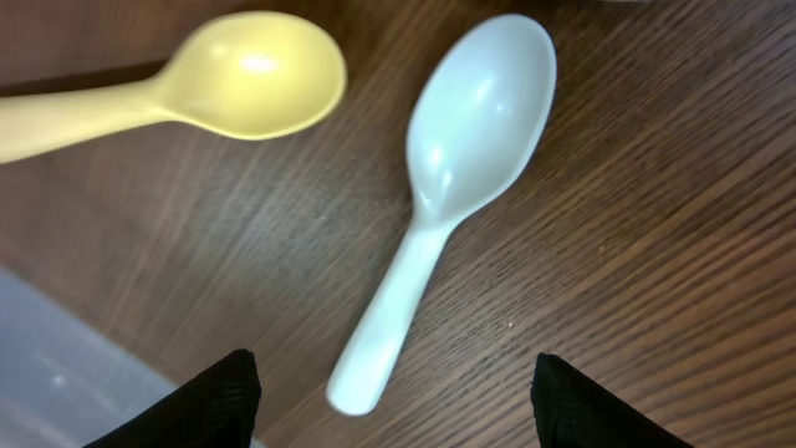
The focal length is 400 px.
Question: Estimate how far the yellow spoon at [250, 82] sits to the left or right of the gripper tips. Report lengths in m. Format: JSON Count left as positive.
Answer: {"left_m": 0.040}

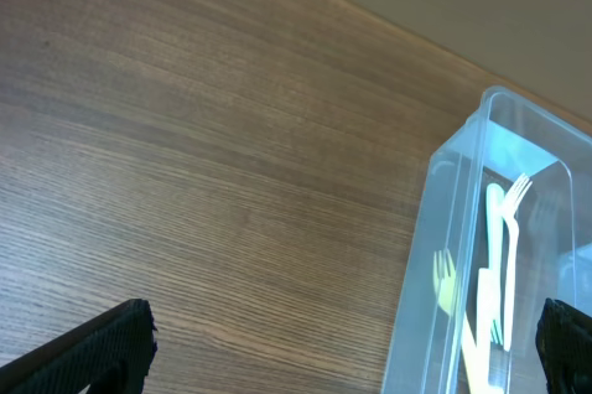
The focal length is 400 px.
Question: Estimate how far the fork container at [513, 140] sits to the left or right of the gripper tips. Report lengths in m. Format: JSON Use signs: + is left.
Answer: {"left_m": -0.154}

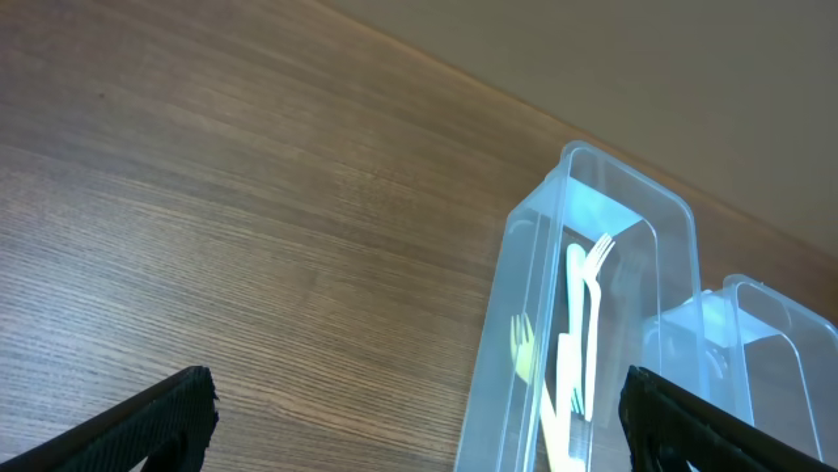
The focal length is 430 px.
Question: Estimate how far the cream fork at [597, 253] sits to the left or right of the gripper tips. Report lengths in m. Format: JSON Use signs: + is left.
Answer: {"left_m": -0.172}

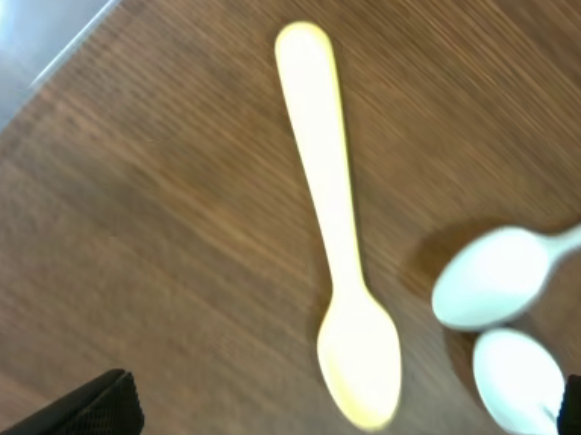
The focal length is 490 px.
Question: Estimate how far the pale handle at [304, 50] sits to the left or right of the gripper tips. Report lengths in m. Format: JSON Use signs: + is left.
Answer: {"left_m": 0.018}

